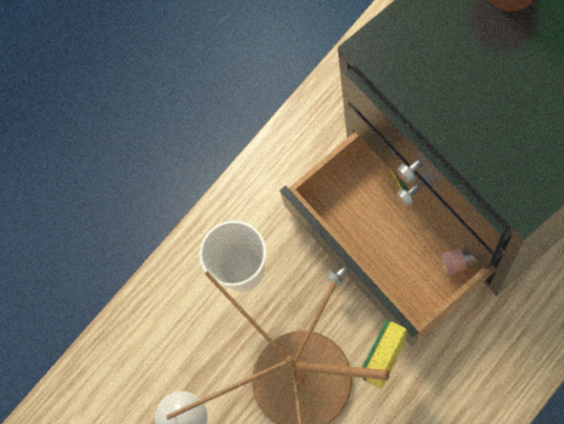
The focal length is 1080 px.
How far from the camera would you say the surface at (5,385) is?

2.49 m.

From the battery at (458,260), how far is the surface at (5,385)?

1.32 m.

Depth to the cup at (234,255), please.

1.51 m.

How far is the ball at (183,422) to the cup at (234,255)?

0.26 m.

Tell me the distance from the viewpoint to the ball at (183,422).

1.37 m.

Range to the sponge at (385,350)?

1.38 m.

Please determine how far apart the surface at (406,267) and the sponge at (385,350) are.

0.25 m.

